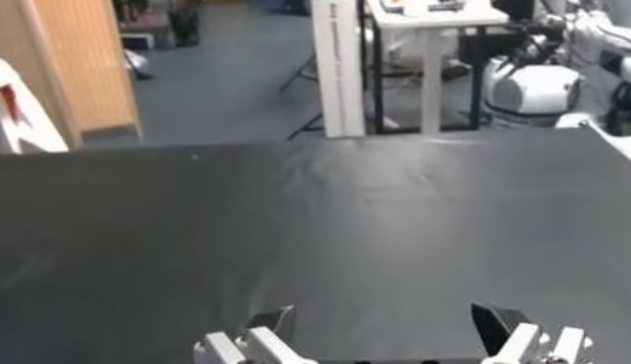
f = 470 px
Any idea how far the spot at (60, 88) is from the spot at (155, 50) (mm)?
about 2840 mm

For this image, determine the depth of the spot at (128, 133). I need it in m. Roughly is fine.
about 2.85 m

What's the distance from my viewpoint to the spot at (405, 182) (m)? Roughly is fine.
about 0.50 m

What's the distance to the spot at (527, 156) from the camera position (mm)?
about 529 mm

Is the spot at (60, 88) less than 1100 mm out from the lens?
no

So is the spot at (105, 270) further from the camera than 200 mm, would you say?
yes

